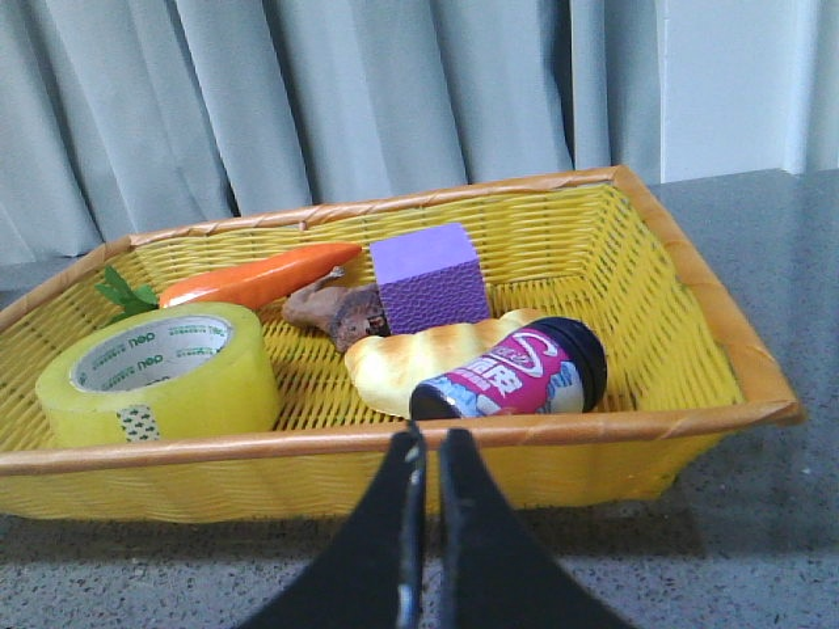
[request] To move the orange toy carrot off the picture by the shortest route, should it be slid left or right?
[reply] Left.
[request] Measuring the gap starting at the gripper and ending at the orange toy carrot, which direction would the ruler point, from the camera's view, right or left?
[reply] Left.
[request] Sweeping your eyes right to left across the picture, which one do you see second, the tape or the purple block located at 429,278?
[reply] The tape.
